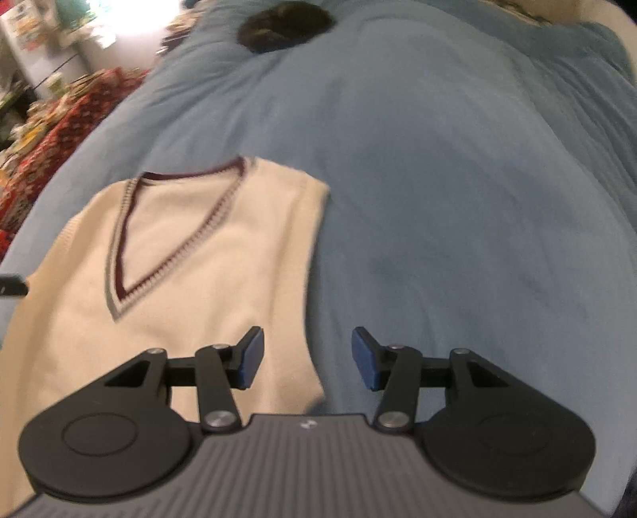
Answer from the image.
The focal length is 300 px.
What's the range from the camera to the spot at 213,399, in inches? Roughly 2.6 in
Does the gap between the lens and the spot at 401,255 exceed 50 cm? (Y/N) N
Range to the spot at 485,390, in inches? Roughly 2.5 in
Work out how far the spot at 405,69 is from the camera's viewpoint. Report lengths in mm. Roughly 369 mm
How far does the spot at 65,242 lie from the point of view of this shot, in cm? Roughly 32.3 cm
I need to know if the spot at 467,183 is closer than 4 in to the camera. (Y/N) N
